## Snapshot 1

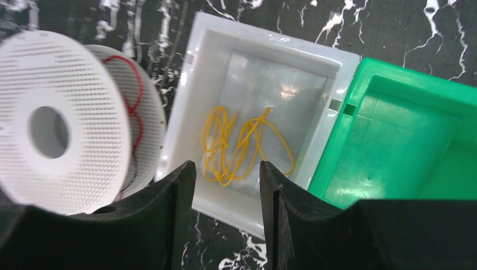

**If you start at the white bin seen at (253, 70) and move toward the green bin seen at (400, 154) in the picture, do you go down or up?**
down

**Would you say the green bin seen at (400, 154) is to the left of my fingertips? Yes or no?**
no

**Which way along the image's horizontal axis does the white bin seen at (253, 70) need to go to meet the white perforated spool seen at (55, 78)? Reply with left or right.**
left

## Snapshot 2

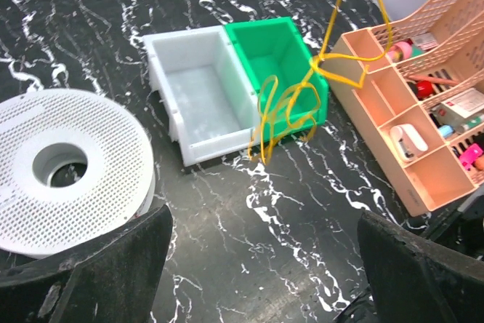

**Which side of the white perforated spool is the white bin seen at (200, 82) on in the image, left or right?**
right

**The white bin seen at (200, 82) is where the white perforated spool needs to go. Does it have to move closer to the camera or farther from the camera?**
farther

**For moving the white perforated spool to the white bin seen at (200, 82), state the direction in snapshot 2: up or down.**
up

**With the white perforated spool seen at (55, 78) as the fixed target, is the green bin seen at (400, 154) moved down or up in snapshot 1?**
up

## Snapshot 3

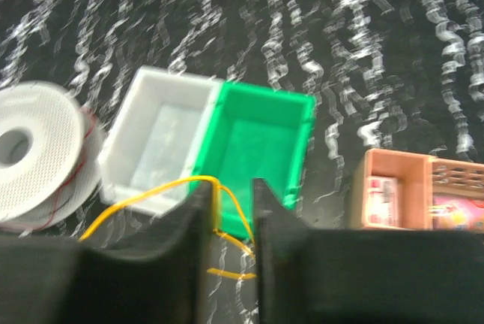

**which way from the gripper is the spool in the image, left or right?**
left

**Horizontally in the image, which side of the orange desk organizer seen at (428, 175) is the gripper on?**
left

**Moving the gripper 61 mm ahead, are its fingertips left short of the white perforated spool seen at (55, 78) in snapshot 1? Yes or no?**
yes

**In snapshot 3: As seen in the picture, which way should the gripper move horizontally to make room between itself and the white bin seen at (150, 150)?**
right

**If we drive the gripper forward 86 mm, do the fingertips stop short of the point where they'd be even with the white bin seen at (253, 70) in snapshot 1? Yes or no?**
yes

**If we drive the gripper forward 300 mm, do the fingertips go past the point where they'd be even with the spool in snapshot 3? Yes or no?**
yes

